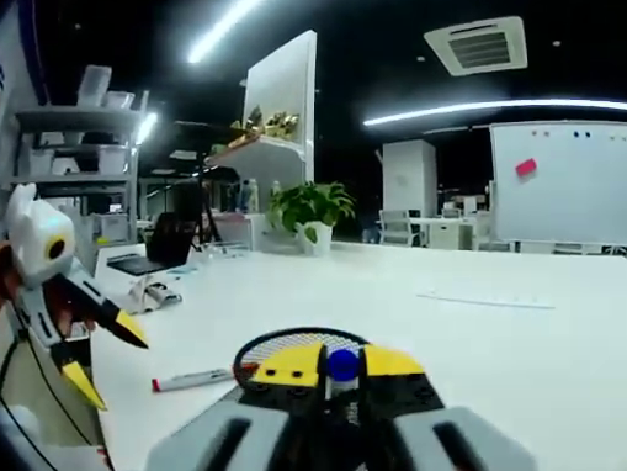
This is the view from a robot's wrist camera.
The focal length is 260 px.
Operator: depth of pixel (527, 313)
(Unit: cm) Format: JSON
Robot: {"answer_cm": 32.6}
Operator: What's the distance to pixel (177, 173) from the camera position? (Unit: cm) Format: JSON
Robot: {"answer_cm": 648.4}
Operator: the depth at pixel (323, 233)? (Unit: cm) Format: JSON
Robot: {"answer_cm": 105.9}
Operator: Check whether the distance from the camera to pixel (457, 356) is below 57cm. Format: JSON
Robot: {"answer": true}
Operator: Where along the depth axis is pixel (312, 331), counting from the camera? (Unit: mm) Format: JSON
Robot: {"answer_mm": 189}
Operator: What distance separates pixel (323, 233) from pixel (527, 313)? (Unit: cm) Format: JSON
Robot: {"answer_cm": 81.8}
